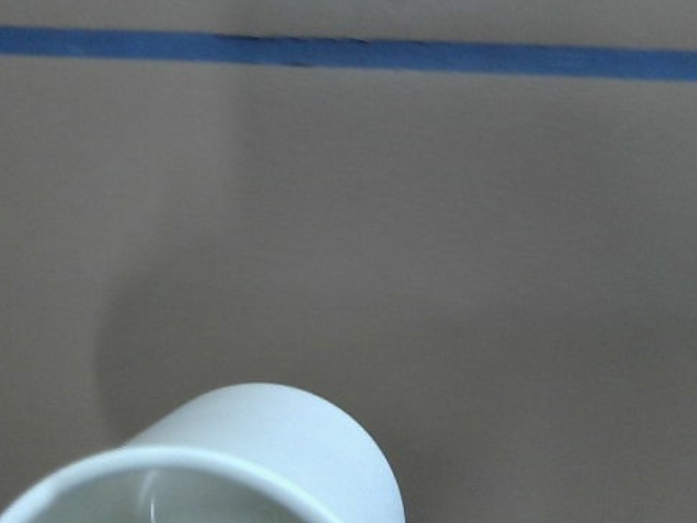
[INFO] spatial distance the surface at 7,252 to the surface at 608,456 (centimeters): 20.3
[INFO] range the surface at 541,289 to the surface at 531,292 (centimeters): 0.3
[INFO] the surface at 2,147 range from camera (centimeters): 20.8
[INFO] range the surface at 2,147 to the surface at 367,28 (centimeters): 12.2
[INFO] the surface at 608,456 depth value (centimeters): 21.5
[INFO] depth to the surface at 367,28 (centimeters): 21.2
